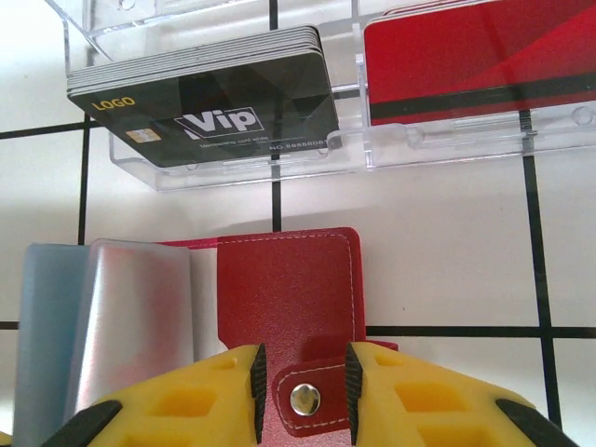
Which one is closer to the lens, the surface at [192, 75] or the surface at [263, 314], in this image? The surface at [192, 75].
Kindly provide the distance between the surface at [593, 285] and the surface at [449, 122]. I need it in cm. 8 cm.
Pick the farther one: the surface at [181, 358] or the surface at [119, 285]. The surface at [181, 358].
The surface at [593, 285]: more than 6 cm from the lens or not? Yes.
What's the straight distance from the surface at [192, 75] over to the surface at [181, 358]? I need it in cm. 10 cm.
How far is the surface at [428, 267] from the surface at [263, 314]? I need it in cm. 7 cm.
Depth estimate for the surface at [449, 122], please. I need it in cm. 14 cm.
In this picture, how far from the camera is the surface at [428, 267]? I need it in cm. 14 cm.
